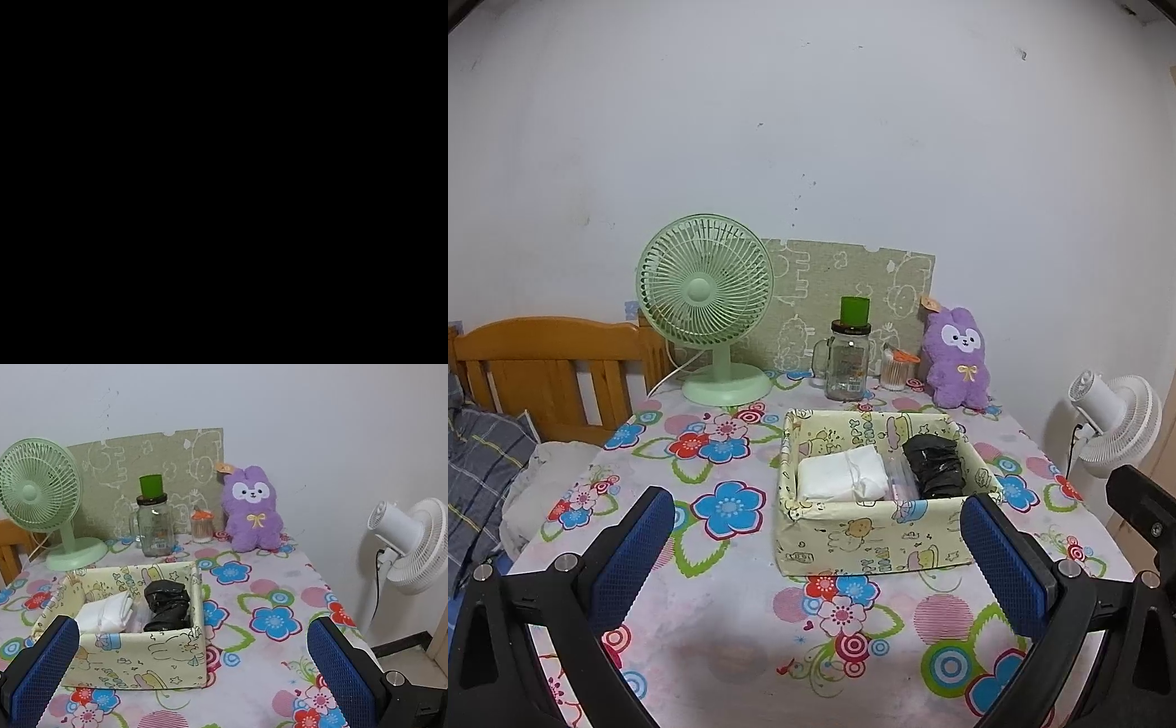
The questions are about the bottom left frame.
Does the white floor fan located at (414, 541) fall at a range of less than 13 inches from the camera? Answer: nope
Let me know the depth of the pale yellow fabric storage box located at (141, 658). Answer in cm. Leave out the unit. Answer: 26.5
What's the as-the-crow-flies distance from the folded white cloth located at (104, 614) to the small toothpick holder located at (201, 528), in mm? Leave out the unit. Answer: 401
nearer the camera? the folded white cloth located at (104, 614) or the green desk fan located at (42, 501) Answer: folded white cloth
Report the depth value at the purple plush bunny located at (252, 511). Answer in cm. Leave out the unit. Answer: 63.2
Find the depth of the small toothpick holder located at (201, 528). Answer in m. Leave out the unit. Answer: 0.682
